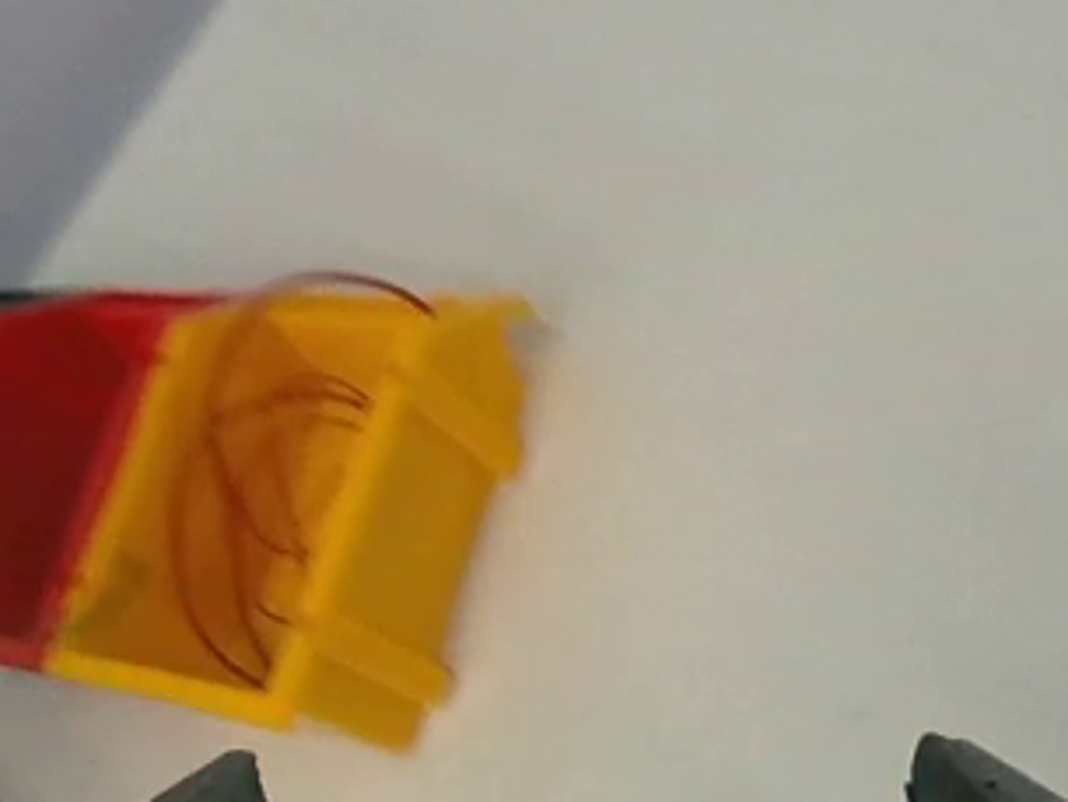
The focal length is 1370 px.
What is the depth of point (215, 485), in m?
0.525
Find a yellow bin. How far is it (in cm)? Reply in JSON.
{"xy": [316, 621], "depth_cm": 42.5}
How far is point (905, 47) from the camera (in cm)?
50.3
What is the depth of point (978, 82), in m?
0.484
